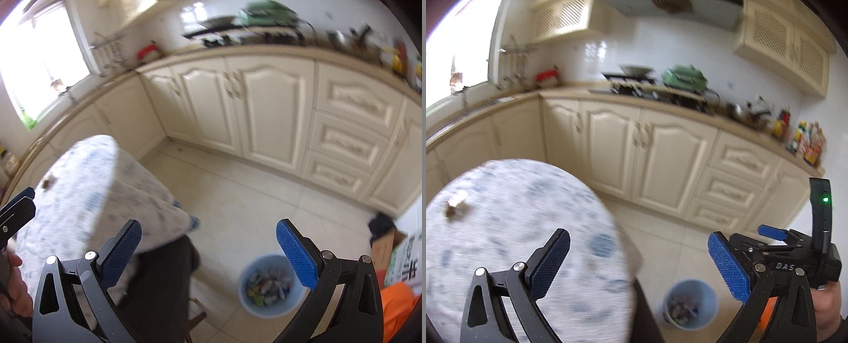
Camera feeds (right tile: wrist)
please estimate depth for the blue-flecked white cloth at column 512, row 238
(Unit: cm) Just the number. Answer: 20.0
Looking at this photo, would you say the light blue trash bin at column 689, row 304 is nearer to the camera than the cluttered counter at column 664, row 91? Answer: Yes
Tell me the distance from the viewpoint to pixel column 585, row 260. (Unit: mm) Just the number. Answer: 198
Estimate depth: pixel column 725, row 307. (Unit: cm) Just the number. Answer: 61.2
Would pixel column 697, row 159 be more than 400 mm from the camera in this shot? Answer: Yes
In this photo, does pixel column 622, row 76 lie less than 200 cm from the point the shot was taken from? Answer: Yes
